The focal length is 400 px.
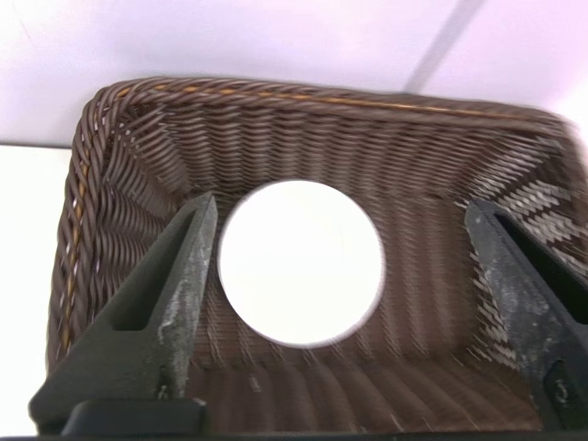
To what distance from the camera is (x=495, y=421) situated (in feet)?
0.663

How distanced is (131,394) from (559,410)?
3.08 inches

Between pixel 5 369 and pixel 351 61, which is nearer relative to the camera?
pixel 351 61

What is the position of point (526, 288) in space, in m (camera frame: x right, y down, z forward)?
(0.054, 0.016, 0.088)

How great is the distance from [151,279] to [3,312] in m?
0.264

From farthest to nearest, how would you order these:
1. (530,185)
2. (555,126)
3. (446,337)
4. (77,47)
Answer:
(446,337) > (530,185) > (555,126) > (77,47)

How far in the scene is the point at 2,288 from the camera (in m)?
0.286

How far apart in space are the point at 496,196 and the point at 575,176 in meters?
0.060

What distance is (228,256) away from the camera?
0.846 feet

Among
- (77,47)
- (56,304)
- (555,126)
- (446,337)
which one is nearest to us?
(56,304)

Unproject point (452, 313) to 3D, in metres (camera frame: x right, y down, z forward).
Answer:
(0.123, 0.072, 0.300)

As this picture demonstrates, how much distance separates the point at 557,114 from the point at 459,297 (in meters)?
0.147

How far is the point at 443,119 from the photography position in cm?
23.7

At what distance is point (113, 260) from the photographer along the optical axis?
0.719 feet

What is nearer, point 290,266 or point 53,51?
point 53,51

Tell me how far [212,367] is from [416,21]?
241 millimetres

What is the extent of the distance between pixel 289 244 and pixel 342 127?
0.087m

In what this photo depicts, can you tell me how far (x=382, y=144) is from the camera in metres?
0.262

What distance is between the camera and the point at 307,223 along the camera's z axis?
10.91 inches

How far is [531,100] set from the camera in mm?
239

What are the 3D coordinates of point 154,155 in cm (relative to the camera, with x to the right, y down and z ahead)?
(-8.8, -4.1, 25.3)

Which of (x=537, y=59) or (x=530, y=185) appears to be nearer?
(x=537, y=59)

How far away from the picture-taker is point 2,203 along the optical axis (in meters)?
0.303
